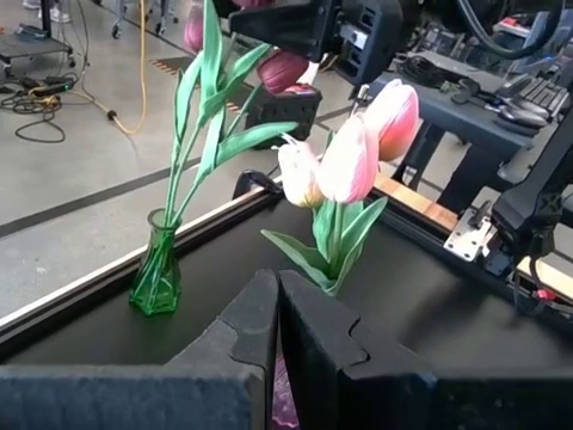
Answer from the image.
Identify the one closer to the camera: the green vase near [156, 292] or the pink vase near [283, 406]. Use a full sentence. Between the green vase near [156, 292] and the pink vase near [283, 406], the one closer to the camera is the pink vase.
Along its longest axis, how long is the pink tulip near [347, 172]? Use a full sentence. Lengthwise, the pink tulip near [347, 172] comes in at around 4.0 centimetres.
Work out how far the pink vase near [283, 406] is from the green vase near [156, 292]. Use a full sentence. The distance of the pink vase near [283, 406] from the green vase near [156, 292] is about 19.2 centimetres.
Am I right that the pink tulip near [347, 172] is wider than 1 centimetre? yes
